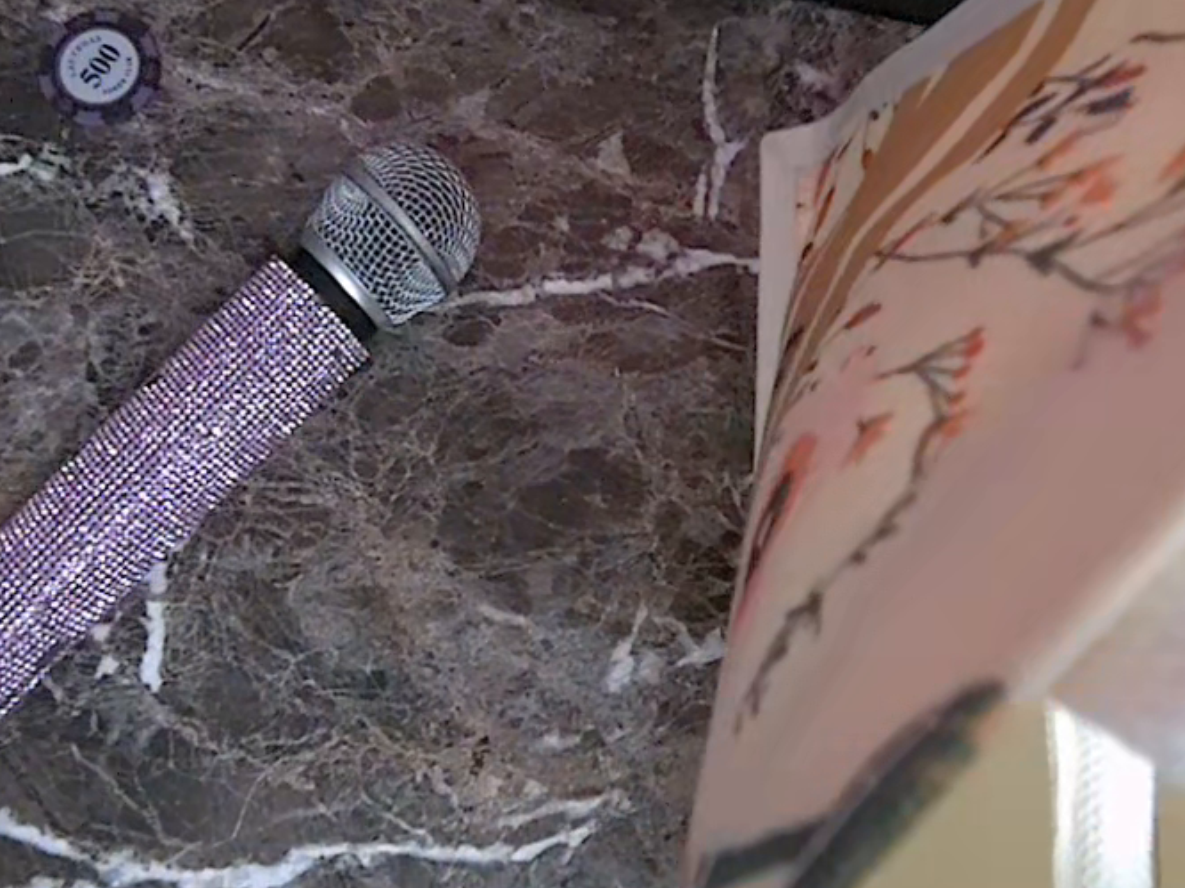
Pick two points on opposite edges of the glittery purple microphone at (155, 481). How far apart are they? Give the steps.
Physical size ≈ 3.8 cm
Opposite edges: (101, 429), (198, 522)
Apparent size = √((198 - 101)² + (522 - 429)²) = 134 px
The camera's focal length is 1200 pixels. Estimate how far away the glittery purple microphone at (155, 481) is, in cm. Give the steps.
Distance from the camera = focal length · physical size / apparent size = 1200 · 3.8 / 134 = 34.0 cm
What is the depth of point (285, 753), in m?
0.38
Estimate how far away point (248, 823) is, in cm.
37.1
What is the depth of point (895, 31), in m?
0.45
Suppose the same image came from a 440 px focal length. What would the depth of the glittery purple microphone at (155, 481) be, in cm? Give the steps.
Distance from the camera = focal length · physical size / apparent size = 440 · 3.8 / 134 = 12.5 cm
